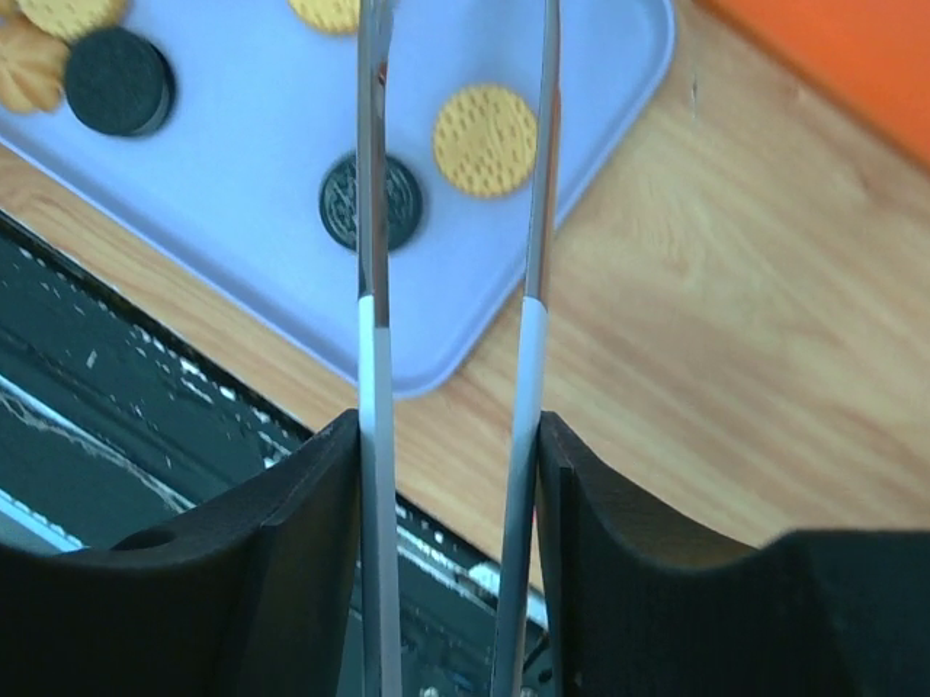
Seen from the wrist camera, if the golden cookie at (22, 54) were carried over to a box held by the gripper, which way would the golden cookie move, left or right?
Right.
To get the golden cookie closer to the gripper, should someone slide it right or left in the camera image?
Right.
